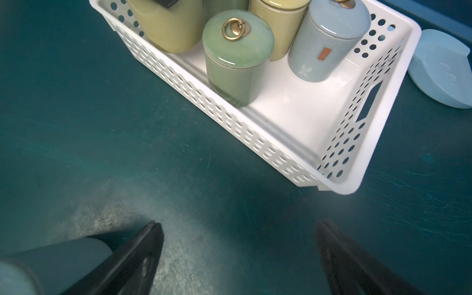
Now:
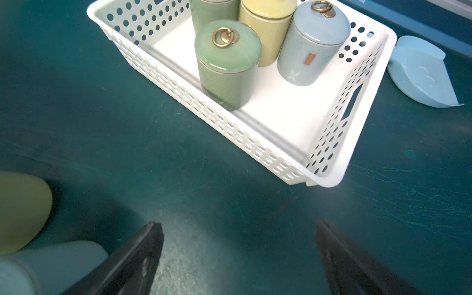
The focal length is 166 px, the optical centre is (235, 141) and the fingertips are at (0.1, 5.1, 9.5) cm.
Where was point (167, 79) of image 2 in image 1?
[173, 73]
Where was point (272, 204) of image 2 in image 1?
[280, 206]
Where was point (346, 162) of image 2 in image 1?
[364, 168]
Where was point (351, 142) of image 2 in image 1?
[370, 146]
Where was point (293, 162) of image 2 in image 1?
[305, 164]
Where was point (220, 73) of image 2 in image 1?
[229, 68]
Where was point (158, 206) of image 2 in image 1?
[163, 205]
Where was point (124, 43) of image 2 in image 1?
[128, 34]
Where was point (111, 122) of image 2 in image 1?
[115, 117]
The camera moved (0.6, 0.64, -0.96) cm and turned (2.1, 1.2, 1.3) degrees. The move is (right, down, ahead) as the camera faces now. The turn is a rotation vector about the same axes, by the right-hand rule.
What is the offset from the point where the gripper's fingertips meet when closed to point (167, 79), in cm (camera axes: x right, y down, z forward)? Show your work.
In image 1: (173, 73)
Lens distortion: small
With the camera's turn undone = (173, 73) rotated by (-2.1, -1.2, -1.3) degrees = (168, 81)
Shift in y = 81 - 79 = 2 px, too small to triangulate
Depth ≈ 21.8 cm
Right of the camera ≈ -9.0 cm
Down from the camera ≈ -7.6 cm
From the fingertips = (right, down, depth) - fingertips = (-9.0, -7.6, 21.8) - (0.1, 5.1, 9.5) = (-9.1, -12.7, 12.3) cm
Between the fingers? no
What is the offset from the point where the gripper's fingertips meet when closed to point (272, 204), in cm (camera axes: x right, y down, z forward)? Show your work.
In image 1: (280, 206)
Lens distortion: small
With the camera's turn undone = (280, 206) rotated by (-2.1, -1.2, -1.3) degrees = (278, 212)
Shift in y = 212 - 204 = 8 px, too small to triangulate
Depth ≈ 22.5 cm
Right of the camera ≈ 5.1 cm
Down from the camera ≈ 8.0 cm
From the fingertips = (right, down, depth) - fingertips = (5.1, 8.0, 22.5) - (0.1, 5.1, 9.5) = (5.0, 2.9, 13.0) cm
Between the fingers? no
